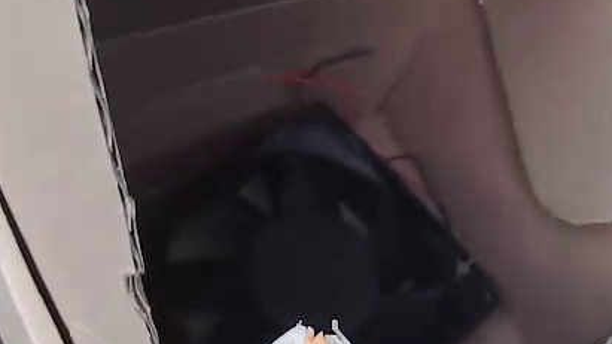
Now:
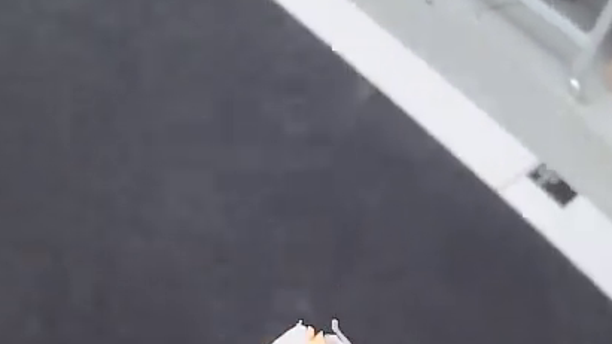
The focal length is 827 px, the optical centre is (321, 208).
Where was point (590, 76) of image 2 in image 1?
out of view
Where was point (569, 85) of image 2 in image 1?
out of view
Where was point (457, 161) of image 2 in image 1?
out of view
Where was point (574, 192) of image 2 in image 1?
out of view
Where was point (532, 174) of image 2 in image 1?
out of view
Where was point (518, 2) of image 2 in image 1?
out of view
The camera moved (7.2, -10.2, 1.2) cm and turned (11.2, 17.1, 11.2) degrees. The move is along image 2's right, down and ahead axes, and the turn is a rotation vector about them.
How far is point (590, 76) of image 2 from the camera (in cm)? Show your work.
Match in image 1: out of view, so can't triangulate
Estimated depth: about 323.6 cm
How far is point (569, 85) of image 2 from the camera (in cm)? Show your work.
Match in image 1: out of view, so can't triangulate
Estimated depth: about 301.9 cm
